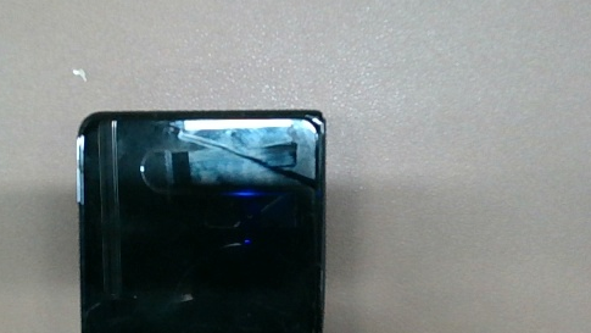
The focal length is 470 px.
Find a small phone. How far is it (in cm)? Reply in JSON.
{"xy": [201, 204], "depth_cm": 12.8}
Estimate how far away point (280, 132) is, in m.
0.12
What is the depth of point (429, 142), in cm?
13.8
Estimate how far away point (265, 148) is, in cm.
12.5
